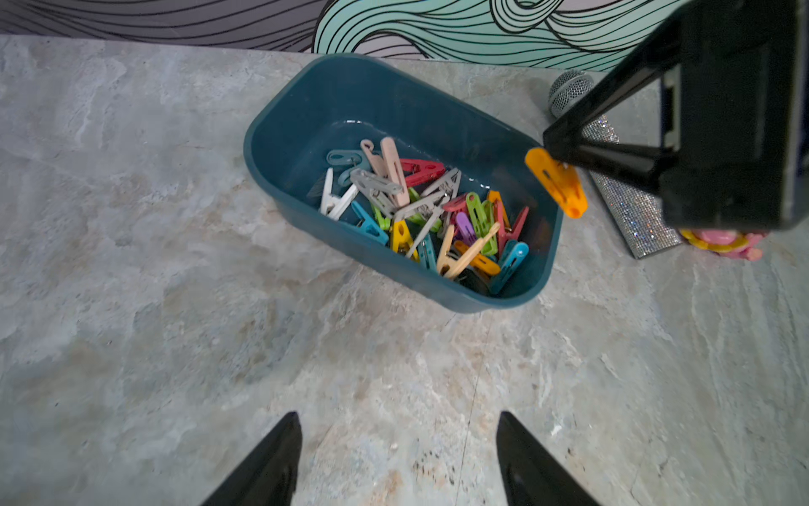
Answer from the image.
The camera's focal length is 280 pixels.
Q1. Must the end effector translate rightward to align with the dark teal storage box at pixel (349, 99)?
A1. no

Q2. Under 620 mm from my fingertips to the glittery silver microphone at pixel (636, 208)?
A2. yes

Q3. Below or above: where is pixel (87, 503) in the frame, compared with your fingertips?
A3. below

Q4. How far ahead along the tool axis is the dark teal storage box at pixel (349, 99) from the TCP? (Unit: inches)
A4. 10.1

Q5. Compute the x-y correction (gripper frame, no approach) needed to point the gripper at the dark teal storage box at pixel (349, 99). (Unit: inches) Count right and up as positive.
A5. [-1.9, 3.6]

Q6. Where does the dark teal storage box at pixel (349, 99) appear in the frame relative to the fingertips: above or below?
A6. above

